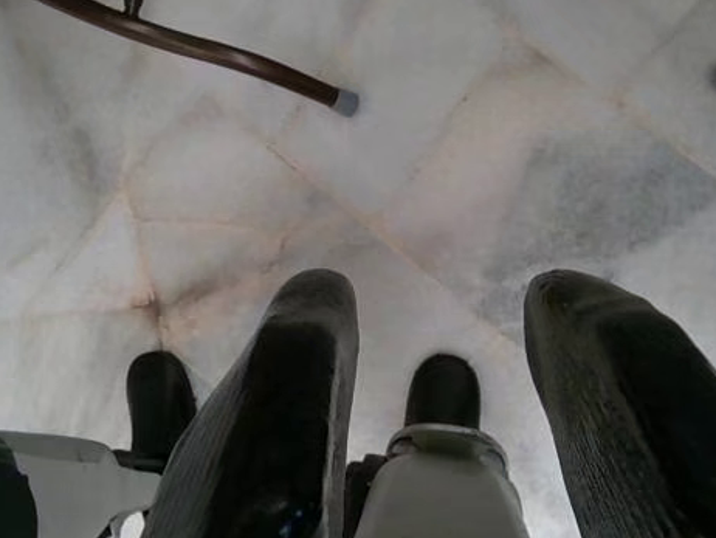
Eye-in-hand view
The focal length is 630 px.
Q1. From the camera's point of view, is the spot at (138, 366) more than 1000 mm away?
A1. no

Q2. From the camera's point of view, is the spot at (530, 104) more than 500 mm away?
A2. yes

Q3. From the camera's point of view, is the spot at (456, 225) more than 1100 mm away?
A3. no

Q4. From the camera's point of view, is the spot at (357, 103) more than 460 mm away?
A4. yes

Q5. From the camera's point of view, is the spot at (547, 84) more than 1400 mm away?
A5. no

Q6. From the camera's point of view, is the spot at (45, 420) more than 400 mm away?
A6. yes

